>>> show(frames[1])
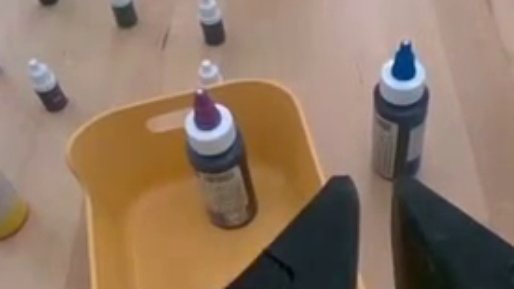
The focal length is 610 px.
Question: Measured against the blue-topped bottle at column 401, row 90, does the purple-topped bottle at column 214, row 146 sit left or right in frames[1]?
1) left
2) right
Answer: 1

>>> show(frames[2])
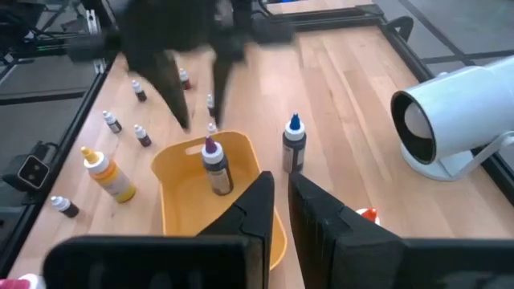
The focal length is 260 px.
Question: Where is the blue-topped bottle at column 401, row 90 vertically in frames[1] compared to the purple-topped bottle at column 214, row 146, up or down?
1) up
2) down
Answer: 1

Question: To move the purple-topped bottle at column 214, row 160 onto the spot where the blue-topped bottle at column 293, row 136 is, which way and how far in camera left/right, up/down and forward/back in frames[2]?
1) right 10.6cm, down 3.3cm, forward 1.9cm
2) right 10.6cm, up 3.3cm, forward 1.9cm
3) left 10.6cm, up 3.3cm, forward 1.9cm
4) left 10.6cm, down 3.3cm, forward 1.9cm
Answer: 2

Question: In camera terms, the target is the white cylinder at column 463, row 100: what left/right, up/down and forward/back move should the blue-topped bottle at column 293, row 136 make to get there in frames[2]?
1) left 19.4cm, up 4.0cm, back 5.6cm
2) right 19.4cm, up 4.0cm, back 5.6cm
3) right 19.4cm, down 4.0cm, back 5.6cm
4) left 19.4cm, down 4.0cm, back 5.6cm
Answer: 2

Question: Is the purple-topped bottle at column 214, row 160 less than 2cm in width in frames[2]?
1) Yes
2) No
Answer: 2

